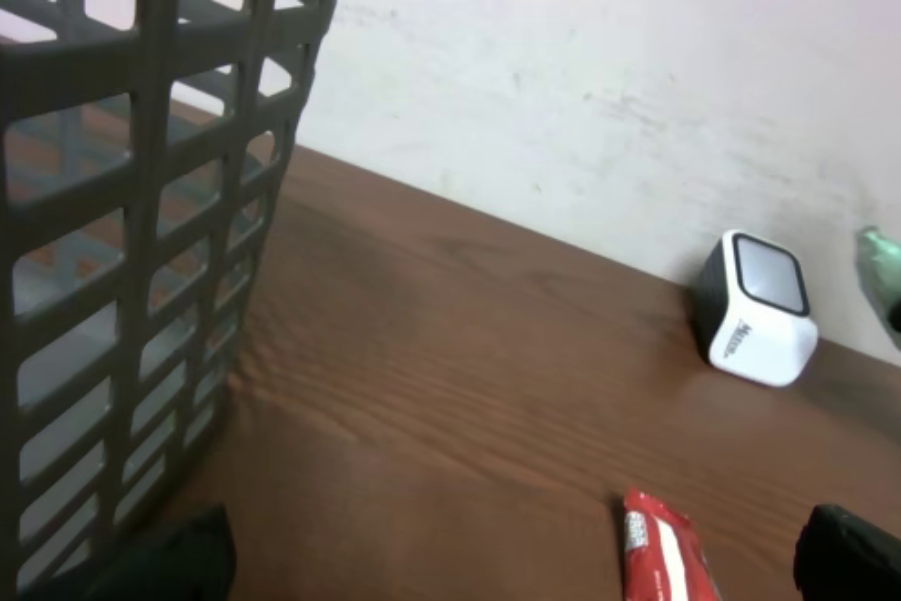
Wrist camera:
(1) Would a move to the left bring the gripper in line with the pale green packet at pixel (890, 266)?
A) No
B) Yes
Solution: A)
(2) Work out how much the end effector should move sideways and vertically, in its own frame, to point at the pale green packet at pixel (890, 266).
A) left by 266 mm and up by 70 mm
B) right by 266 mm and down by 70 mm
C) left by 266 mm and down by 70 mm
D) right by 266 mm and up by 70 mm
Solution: B)
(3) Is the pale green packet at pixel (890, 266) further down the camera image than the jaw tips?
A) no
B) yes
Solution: A)
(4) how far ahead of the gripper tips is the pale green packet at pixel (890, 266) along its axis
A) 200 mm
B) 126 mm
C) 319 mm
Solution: C)
